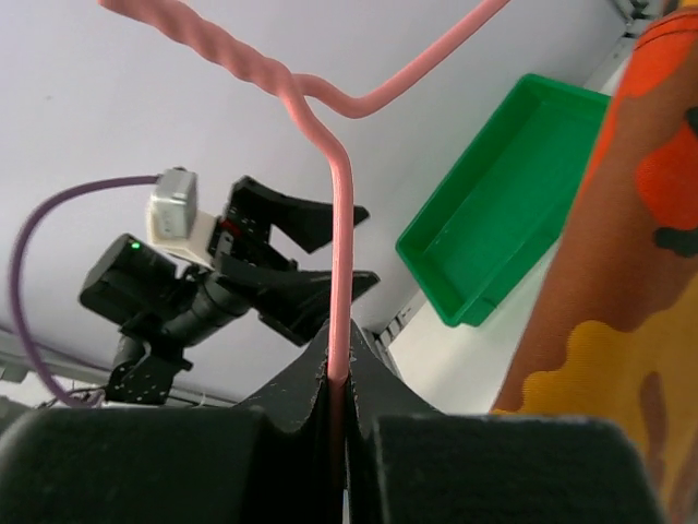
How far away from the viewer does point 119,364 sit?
1.296 ft

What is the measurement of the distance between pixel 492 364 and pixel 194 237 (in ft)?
1.499

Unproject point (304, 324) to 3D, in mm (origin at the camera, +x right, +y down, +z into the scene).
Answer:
(-35, 47, 344)

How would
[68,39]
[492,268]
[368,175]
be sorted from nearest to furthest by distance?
[68,39] < [492,268] < [368,175]

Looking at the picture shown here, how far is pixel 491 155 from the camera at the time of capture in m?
0.751

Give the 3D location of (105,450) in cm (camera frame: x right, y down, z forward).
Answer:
(-1.8, 1.4, 3.2)

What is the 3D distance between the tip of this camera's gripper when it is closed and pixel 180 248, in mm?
213

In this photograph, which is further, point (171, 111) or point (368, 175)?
point (368, 175)

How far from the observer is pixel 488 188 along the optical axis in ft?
2.469

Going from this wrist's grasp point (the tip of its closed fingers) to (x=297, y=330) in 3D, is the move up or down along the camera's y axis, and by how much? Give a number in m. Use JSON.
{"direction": "down", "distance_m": 0.031}

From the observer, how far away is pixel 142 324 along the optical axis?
39.0 cm

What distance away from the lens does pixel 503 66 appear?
2.238 ft

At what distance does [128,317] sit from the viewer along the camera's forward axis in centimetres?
38.1

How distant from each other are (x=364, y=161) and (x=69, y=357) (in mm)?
635

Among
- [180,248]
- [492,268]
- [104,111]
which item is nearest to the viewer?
[180,248]

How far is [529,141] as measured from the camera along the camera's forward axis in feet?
2.336

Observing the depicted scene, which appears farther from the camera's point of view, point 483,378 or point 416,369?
point 416,369

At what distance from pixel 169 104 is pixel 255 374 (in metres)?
0.557

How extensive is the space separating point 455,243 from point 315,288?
1.619ft

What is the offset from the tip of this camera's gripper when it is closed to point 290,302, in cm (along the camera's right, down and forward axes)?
(-4.2, 0.9, 18.7)

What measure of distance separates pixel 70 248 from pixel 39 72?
26.0cm

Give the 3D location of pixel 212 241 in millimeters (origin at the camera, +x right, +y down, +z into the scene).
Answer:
(-110, -19, 343)

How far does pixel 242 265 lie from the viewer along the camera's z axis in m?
0.312

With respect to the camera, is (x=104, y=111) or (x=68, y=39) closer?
(x=68, y=39)

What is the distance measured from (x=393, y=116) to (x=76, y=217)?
20.33 inches

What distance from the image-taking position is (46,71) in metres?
0.539

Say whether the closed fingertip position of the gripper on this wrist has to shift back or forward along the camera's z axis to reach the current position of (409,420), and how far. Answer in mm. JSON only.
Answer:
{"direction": "back", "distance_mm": 115}
